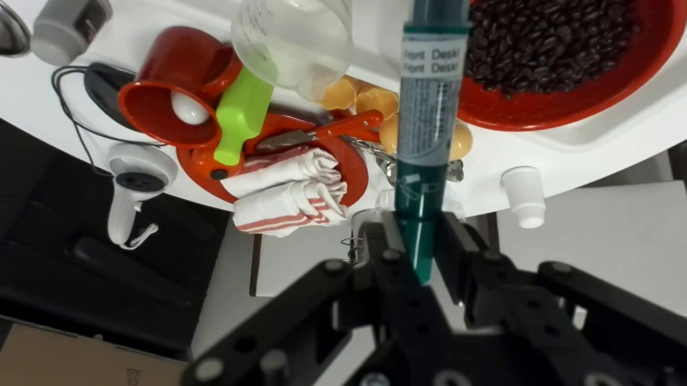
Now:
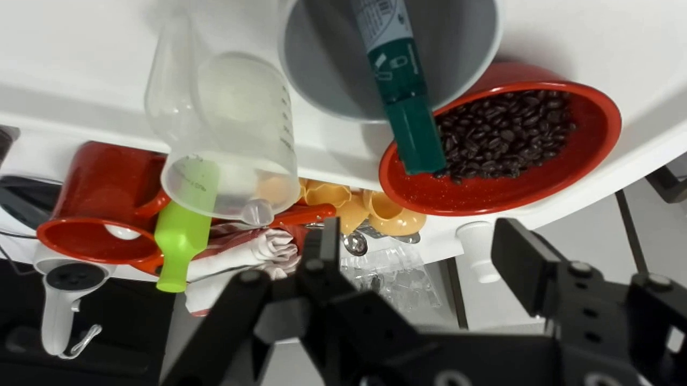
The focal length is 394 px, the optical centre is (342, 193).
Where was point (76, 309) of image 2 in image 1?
[138, 208]
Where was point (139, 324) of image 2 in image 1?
[187, 261]
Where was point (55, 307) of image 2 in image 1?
[121, 202]
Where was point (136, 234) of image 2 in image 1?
[199, 116]
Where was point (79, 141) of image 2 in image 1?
[163, 26]
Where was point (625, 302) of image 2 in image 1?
on the gripper
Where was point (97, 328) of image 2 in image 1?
[154, 227]
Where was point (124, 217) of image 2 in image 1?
[193, 90]
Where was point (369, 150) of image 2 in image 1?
hidden
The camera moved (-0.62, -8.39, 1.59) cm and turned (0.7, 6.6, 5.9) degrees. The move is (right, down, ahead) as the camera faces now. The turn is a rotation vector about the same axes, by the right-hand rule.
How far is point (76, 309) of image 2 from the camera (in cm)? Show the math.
Same point in image 1: (138, 208)
Lens distortion: small
Without the rotation = (138, 208) rotated by (-0.7, -6.6, -5.9) degrees = (80, 239)
Disparity in y = 239 - 309 = -70 px
Pixels from centre = 239 - 193 = 46 px
Depth = (focal length * move down - pixels from centre * move ahead) / disparity = (394 * (-8.39) - 46 * 1.59) / (-70) = (-3305.66 - 73.14) / (-70) = -3378.8 / (-70) = 48.3 cm
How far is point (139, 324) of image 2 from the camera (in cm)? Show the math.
Same point in image 1: (187, 261)
Lens distortion: small
Without the rotation = (187, 261) rotated by (-0.7, -6.6, -5.9) degrees = (140, 289)
Disparity in y = 289 - 324 = -35 px
Pixels from centre = 289 - 193 = 96 px
Depth = (focal length * move down - pixels from centre * move ahead) / disparity = (394 * (-8.39) - 96 * 1.59) / (-35) = (-3305.66 - 152.64) / (-35) = -3458.3 / (-35) = 98.8 cm
